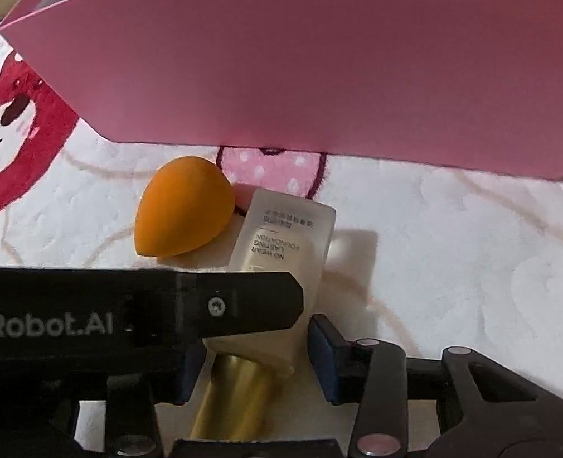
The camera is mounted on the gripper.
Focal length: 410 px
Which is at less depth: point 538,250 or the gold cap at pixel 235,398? The gold cap at pixel 235,398
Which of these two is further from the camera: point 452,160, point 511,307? Point 452,160
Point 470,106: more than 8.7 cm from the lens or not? Yes
